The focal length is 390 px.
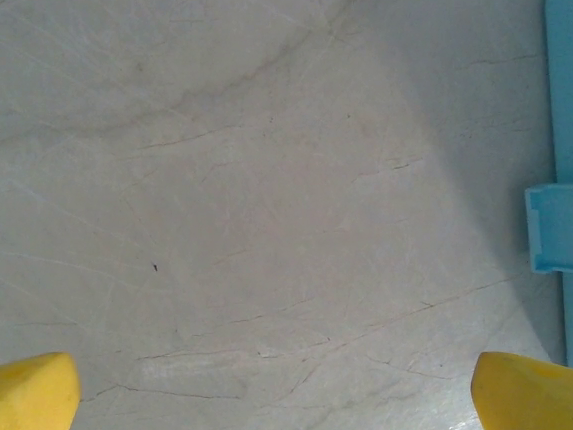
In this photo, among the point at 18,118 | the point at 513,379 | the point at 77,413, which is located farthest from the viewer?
the point at 77,413

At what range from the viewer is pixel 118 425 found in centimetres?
18.2

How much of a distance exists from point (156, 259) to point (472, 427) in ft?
0.71

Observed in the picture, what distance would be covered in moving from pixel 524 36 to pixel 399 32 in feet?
0.23

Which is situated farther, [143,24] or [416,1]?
[416,1]

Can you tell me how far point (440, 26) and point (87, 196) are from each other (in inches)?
7.03

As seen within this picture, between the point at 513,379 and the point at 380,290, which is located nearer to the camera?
the point at 513,379

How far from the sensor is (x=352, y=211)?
0.639 ft

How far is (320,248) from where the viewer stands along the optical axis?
0.636 ft

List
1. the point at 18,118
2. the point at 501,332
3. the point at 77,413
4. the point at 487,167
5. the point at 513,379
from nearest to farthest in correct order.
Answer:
the point at 513,379, the point at 18,118, the point at 77,413, the point at 487,167, the point at 501,332

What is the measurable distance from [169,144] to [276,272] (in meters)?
0.08

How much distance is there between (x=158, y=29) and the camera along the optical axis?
15.8cm

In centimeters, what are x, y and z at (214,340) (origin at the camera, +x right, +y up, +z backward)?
(-3.5, -6.1, -18.8)

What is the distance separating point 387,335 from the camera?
8.40 inches

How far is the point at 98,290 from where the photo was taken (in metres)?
0.17

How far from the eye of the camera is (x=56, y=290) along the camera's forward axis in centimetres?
16.5

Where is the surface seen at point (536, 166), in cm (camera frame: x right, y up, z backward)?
(13.7, 2.6, -21.9)

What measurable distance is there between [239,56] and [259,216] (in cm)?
7.0

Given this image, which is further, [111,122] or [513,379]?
[111,122]

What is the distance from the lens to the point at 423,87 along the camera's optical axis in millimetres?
193

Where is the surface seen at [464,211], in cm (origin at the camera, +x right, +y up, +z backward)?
(9.5, 0.2, -21.2)

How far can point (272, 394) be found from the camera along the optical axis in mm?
201

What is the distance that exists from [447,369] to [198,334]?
0.481ft
